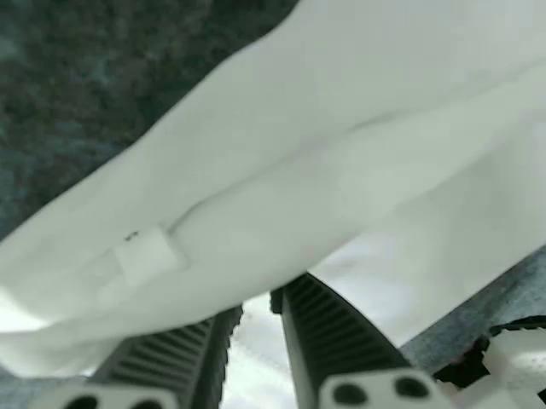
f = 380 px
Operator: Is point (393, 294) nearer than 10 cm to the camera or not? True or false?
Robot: False
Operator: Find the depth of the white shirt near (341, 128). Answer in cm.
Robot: 13.2
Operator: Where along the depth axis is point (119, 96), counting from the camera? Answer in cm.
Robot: 8.5
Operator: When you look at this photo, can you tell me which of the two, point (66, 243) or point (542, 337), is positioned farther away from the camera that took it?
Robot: point (542, 337)
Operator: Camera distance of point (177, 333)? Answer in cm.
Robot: 11.8
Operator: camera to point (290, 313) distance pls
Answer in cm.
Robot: 12.8
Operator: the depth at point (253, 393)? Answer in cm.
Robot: 16.3
